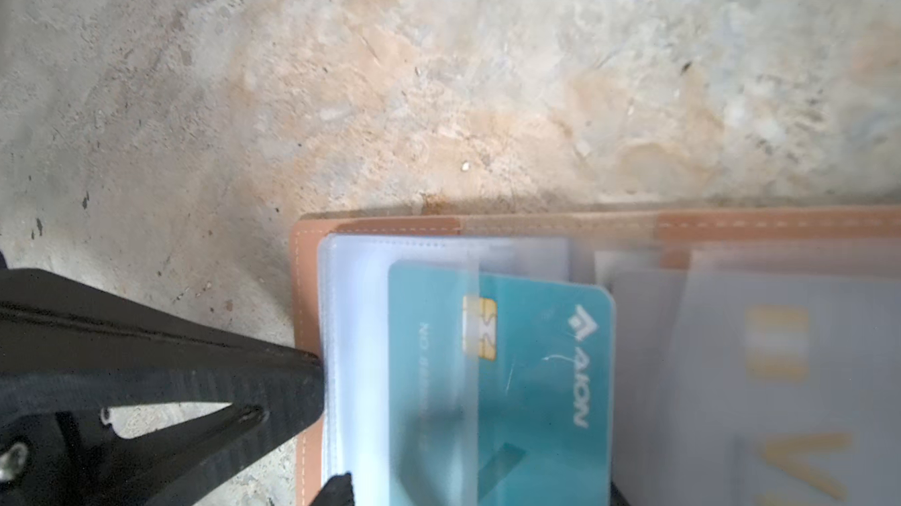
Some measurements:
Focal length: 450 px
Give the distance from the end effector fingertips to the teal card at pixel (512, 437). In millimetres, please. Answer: 20 millimetres.
